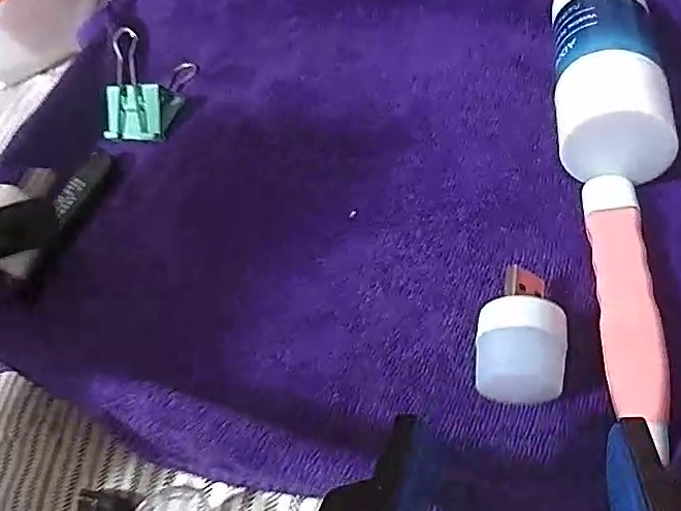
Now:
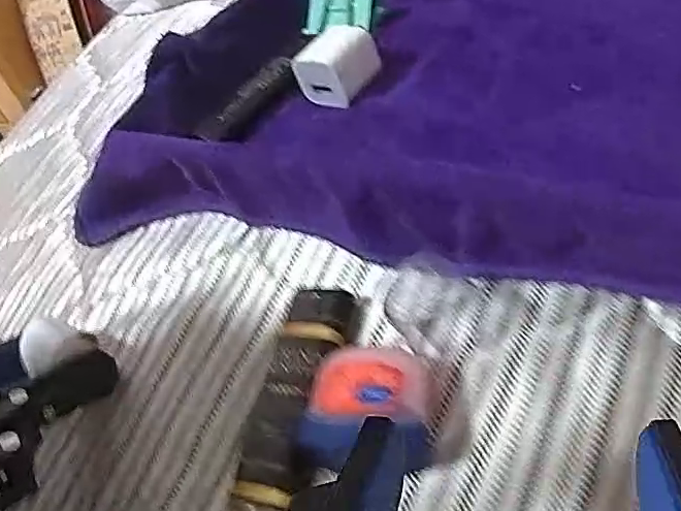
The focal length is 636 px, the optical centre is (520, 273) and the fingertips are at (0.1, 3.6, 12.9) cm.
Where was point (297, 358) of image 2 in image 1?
out of view
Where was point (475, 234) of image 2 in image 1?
[237, 443]
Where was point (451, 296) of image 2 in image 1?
[215, 502]
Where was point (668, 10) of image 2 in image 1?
[487, 80]
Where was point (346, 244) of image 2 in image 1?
[120, 437]
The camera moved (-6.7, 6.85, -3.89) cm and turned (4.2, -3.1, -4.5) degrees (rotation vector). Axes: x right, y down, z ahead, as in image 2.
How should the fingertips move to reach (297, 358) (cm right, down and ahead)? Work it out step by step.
In image 1: out of view, so can't triangulate
Depth ≈ 19.0 cm
Right of the camera ≈ -7.0 cm
Down from the camera ≈ 2.7 cm
From the fingertips = (right, down, depth) - fingertips = (-7.0, 2.7, 19.0) - (0.1, 3.6, 12.9) = (-7.1, -0.9, 6.1) cm
If I closed now, would that point be between the fingertips? no
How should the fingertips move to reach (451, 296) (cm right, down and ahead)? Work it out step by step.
In image 1: (215, 502)
Lens distortion: too large to triangulate
Depth ≈ 20.7 cm
Right of the camera = (x - centre x) × depth / focal length = (451 - 520) × 20.7 / 636 = -2.2 cm
Down from the camera = (y - centre y) × depth / focal length = (296 - 273) × 20.7 / 636 = 0.7 cm
From the fingertips = (right, down, depth) - fingertips = (-2.2, 0.7, 20.7) - (0.1, 3.6, 12.9) = (-2.3, -2.9, 7.8) cm
If I closed now, would that point be between the fingertips? no
